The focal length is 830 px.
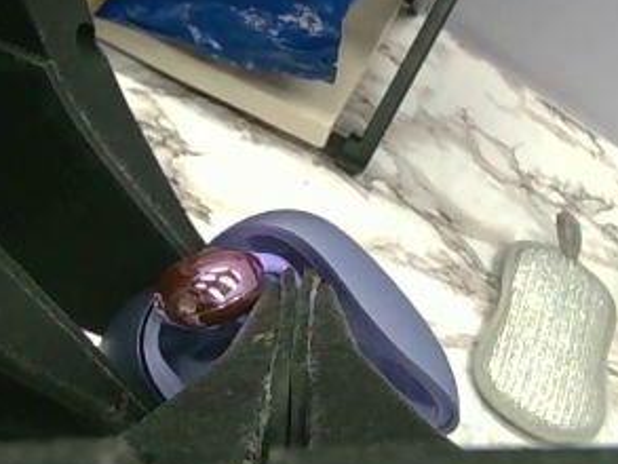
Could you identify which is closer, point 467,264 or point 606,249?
point 467,264

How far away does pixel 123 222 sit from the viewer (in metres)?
0.156

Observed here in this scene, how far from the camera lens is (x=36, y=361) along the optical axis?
124 mm

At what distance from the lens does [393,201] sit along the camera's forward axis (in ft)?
1.971

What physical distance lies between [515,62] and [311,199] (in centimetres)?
28.0

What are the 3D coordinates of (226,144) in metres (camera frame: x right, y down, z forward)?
(-0.057, -0.061, 0.578)

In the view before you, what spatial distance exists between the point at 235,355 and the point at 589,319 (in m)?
0.509

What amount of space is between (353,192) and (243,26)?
0.460 feet

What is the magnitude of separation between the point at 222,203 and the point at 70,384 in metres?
0.422

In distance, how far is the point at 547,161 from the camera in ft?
2.255

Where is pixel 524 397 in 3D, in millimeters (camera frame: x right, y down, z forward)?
(135, 103, 519)

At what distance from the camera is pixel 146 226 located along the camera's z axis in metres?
0.156

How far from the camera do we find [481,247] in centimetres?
60.4

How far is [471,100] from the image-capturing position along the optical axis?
0.700m

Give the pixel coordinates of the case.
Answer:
(382,349)

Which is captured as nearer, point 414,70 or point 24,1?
point 24,1

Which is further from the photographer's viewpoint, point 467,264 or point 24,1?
point 467,264

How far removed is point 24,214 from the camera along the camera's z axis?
160 mm
